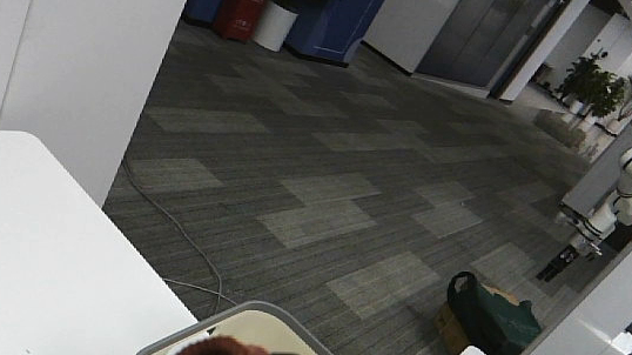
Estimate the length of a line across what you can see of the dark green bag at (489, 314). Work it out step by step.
Real span: about 25.9 cm
Edge pixels: (470, 341), (502, 297)
Span in the image = sqrt((502 - 470)^2 + (341 - 297)^2) = 54 px
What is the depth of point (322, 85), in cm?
554.8
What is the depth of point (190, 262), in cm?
243.7
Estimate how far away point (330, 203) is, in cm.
353.4
